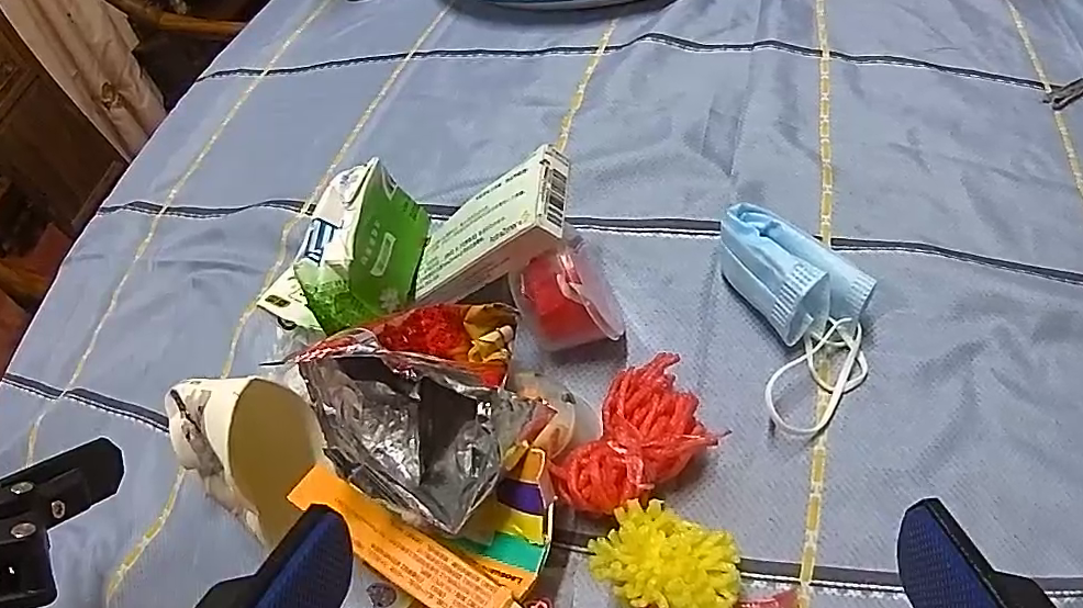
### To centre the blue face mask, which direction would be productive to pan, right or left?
right

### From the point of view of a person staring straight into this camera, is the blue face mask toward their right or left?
left

